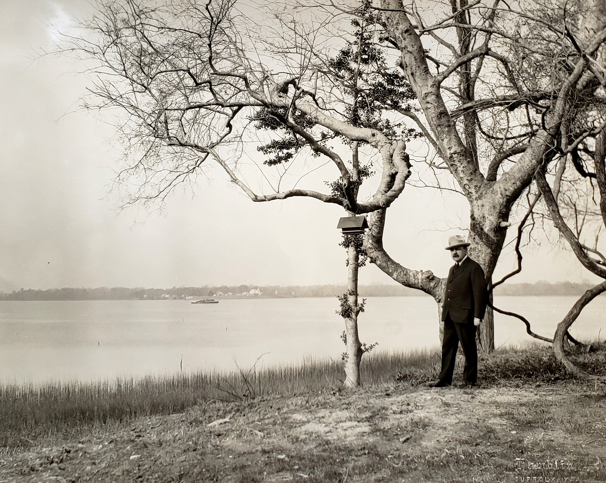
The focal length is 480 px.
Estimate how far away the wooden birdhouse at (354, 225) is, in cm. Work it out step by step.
Edge pixels: (337, 226), (368, 225)
Actual span ≈ 28.4 cm
Span in pixels = √((368 - 337)² + (226 - 225)²) = 31 px
Distance from the camera = focal length · actual span / span in pixels = 480 · 28.4 / 31 = 439.7 cm
